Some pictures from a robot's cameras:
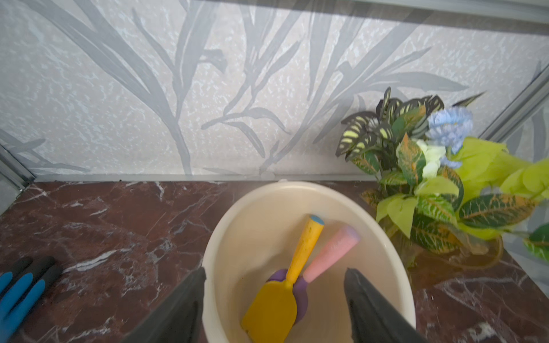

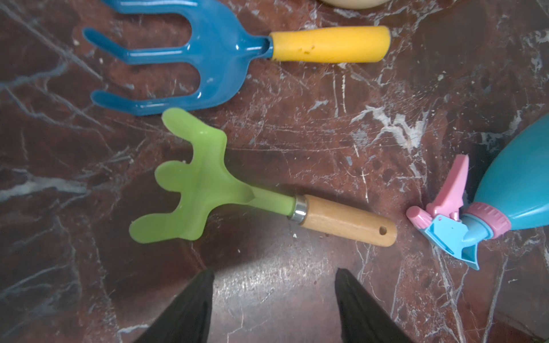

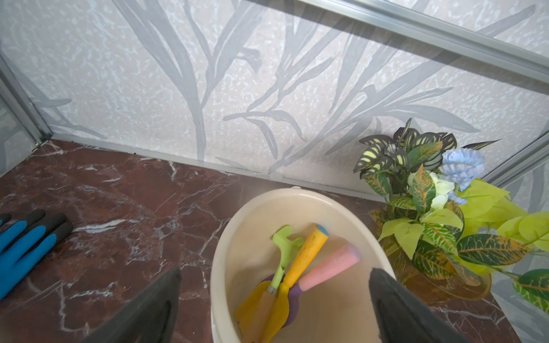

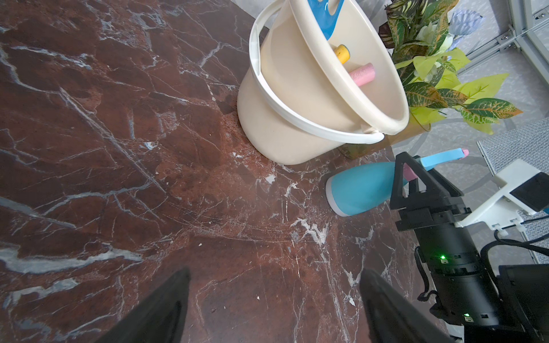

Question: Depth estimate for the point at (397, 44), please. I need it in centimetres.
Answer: 35.2

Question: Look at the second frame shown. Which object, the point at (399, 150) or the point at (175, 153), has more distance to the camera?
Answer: point at (399, 150)

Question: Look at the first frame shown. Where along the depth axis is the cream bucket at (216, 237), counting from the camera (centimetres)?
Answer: 21.6

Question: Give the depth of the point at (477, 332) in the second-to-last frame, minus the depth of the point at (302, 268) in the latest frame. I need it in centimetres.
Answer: 10.0

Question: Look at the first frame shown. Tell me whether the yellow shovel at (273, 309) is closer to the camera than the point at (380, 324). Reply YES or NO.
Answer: NO

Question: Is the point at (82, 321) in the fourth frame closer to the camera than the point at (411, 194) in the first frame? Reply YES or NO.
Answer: YES

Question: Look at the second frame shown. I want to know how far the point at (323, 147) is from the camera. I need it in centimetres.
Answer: 16.4

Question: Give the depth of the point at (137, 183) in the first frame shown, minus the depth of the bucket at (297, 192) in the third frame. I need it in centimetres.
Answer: 18.7

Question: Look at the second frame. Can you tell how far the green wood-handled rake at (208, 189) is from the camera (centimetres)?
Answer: 12.7

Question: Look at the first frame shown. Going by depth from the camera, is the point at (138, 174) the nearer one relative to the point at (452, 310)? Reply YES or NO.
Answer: NO

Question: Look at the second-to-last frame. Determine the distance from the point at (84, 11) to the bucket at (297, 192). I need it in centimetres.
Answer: 46.6

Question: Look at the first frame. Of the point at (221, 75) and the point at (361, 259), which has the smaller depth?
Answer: point at (361, 259)

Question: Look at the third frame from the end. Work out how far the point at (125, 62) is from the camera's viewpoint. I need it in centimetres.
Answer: 12.3

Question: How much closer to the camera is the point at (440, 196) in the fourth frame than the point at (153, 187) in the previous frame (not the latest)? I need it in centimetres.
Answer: 21.0

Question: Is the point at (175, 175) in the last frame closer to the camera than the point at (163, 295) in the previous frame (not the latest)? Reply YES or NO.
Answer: NO

